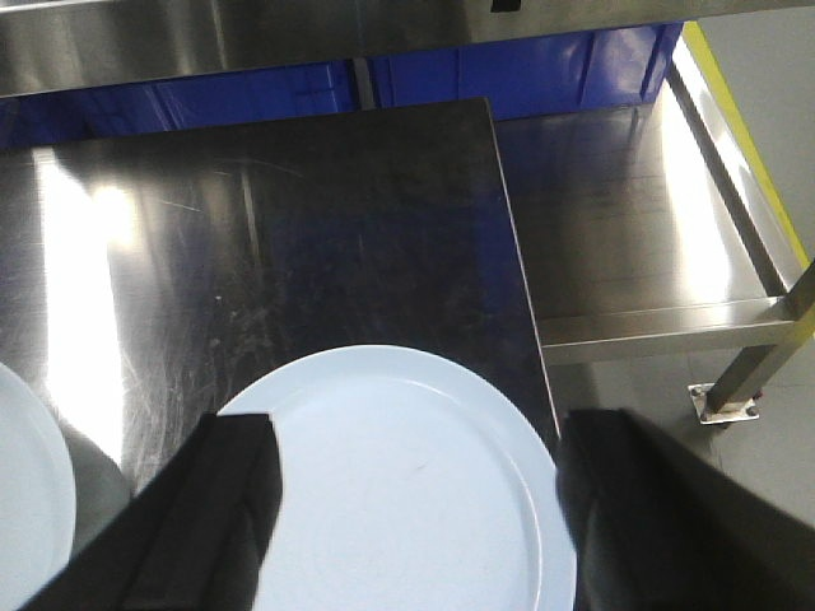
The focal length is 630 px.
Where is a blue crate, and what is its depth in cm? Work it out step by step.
Pixel: (564, 73)
Endpoints: (375, 94), (668, 61)
Apparent span = √((668 - 375)² + (94 - 61)²) = 295 px
True span ≈ 43.2 cm
Distance = focal length · true span / apparent span = 630 · 43.2 / 295 = 92.3 cm
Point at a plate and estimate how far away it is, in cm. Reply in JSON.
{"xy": [420, 503], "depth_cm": 29.6}
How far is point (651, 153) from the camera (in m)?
0.966
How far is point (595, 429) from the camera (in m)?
0.101
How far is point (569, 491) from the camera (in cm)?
10.3
